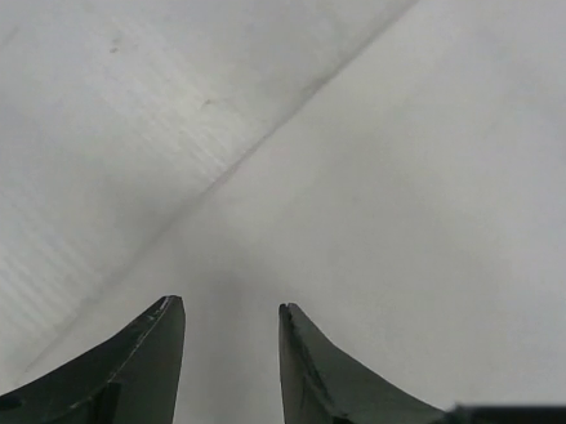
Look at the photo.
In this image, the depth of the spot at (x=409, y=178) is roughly 21 cm.
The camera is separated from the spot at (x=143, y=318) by 12 cm.
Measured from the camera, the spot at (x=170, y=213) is 19 cm away.
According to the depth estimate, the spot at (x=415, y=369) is 22 cm from the camera.
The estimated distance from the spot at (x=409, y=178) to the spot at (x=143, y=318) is 13 cm.
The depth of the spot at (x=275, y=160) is 20 cm.
